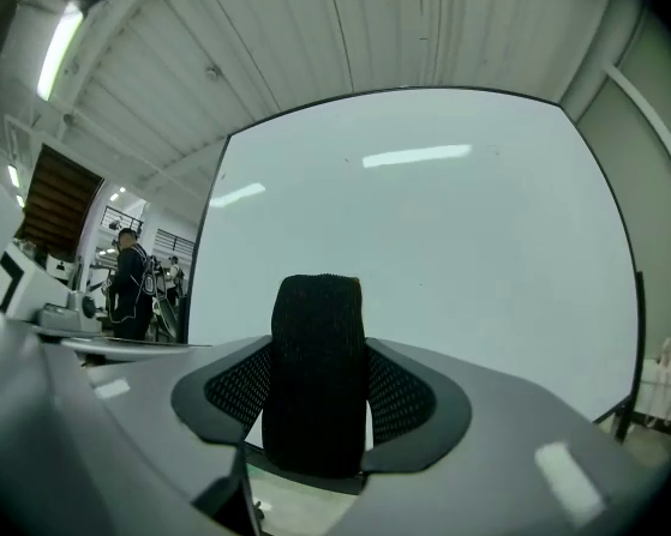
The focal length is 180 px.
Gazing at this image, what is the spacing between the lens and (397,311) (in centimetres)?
26.6

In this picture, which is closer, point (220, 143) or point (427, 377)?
point (427, 377)

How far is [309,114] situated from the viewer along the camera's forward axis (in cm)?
38.3

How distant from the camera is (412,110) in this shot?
313 mm

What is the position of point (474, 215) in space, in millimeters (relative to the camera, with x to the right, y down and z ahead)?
(233, -84, 256)

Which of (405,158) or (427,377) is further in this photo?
(405,158)

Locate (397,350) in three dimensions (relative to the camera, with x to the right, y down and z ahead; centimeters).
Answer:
(3.0, 3.9, 8.0)

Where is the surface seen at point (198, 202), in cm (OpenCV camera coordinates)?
(-239.4, -113.9, 256.8)

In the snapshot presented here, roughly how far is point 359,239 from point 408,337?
17.3 centimetres

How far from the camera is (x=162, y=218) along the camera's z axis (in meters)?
2.34

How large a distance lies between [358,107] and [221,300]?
554mm

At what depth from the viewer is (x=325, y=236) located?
31.4 cm

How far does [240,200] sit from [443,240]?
0.43 meters

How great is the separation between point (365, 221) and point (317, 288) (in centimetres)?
22.8

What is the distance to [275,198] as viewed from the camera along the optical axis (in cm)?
35.7

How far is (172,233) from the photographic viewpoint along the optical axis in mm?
2523

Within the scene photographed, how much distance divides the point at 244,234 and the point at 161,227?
11.497 ft

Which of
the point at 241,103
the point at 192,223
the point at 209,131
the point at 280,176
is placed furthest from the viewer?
the point at 192,223

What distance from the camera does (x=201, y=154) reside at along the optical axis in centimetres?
161.9

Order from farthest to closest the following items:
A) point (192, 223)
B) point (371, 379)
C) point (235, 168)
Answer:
point (192, 223), point (235, 168), point (371, 379)

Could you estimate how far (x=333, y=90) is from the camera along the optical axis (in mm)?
1109

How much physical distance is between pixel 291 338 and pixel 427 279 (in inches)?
9.27

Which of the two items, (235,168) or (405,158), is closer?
(405,158)
